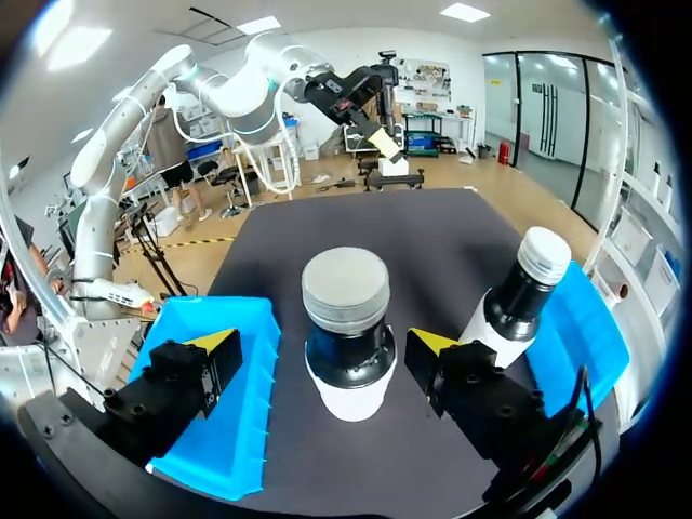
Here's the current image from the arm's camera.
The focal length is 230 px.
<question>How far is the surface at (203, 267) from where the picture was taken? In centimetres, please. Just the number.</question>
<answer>171.1</answer>
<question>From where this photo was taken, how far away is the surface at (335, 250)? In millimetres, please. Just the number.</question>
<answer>113</answer>
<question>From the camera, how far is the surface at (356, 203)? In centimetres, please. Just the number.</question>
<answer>57.9</answer>
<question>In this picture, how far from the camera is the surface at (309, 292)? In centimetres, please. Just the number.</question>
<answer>9.5</answer>
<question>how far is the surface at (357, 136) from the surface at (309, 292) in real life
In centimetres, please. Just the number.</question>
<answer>361.3</answer>
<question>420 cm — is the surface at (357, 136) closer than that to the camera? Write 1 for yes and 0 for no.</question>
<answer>1</answer>
